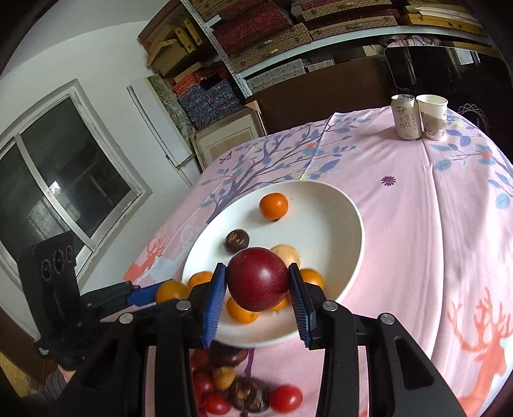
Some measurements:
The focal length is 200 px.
Considering only the drink can at x=406, y=117 and the dark red plum at x=258, y=279, is the dark red plum at x=258, y=279 in the foreground or the background?
the foreground
If a sensor reports each object's distance from the lens in meters, which reading would be lower, the dark red plum at x=258, y=279 or the drink can at x=406, y=117?
the dark red plum
Would the dark red plum at x=258, y=279 have to shift right in the image to move horizontally toward the drink can at x=406, y=117?
yes
If you push the drink can at x=406, y=117 toward the centre of the photo, on which side of it are you, right or left?
right
